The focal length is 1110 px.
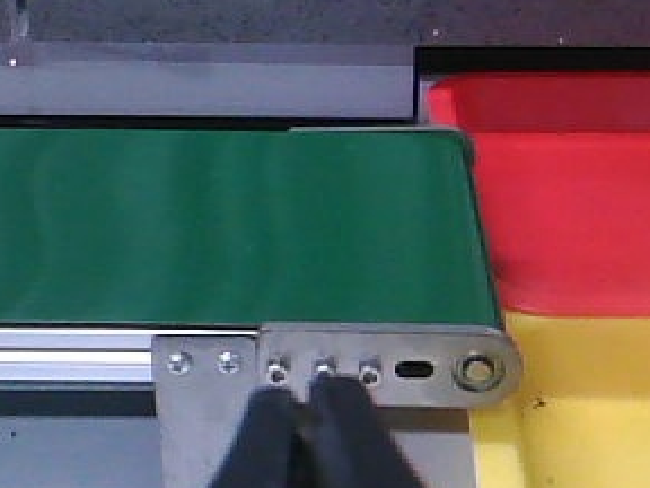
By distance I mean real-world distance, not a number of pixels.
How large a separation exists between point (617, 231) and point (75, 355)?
28.8cm

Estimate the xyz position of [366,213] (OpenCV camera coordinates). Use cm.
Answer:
(1.5, -1.1, 41.3)

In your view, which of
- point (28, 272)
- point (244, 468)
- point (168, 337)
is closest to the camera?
point (244, 468)

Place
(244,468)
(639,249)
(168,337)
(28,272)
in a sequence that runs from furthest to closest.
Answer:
(639,249) → (28,272) → (168,337) → (244,468)

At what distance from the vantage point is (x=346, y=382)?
0.114 meters

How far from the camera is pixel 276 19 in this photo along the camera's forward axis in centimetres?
60.5

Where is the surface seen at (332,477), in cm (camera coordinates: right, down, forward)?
(0.1, 1.9, 9.3)

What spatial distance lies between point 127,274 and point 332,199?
89 mm

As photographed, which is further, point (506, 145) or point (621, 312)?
point (506, 145)

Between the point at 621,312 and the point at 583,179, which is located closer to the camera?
the point at 621,312

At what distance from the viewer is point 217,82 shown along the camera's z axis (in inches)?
25.18

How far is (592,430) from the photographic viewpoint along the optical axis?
16.00 inches

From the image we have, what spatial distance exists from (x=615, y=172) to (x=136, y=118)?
10.89 inches

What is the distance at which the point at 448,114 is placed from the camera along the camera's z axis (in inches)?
23.37

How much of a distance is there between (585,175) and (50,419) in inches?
12.26

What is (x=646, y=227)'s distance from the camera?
0.539 meters

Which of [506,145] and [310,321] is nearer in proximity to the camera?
[310,321]

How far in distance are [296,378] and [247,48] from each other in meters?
0.315

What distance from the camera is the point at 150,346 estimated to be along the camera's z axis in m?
0.350

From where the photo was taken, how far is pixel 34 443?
40.7 cm

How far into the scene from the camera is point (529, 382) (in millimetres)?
422

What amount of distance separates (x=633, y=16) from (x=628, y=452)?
0.925 feet

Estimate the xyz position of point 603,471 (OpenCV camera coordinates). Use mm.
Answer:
(94, 77, 388)
